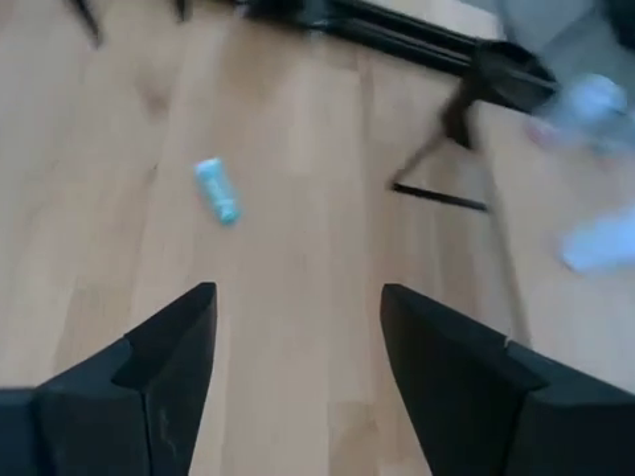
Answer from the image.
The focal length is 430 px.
Report the distance the bottle at <217, 189> lies ahead of the fingertips along the gripper's heading. [inches] -> Roughly 13.0 inches.
Left or right: where is the bottle at <217, 189> relative to the jaws? -> Pretty sure it's left.
